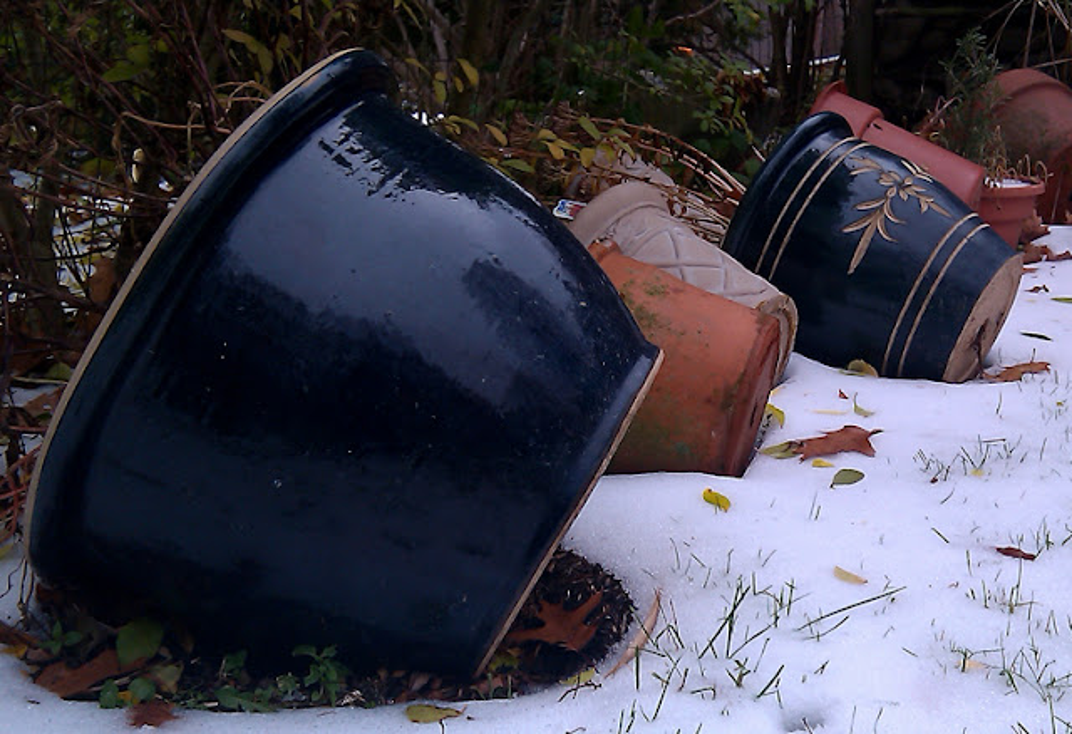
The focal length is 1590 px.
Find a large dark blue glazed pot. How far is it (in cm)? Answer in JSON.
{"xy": [340, 394], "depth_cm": 124.2}
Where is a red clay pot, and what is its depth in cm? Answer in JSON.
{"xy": [694, 372], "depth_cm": 164.3}
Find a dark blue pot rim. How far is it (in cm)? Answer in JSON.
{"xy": [220, 185], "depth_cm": 123.4}
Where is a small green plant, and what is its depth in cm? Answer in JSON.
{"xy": [972, 106], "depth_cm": 284.1}
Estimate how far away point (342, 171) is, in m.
1.276
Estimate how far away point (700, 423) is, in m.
1.634
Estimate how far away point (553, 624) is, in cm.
141.3
